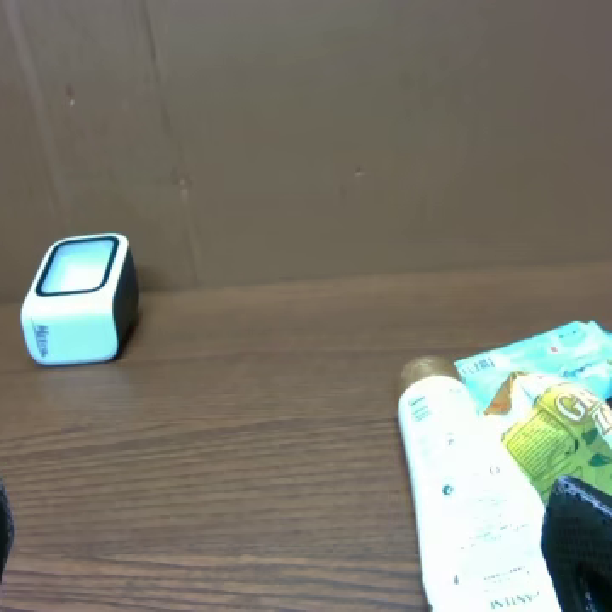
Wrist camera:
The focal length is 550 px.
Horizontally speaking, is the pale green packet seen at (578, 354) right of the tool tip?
yes
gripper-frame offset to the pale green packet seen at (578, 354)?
right 21.7 cm, then down 12.5 cm, then forward 27.2 cm
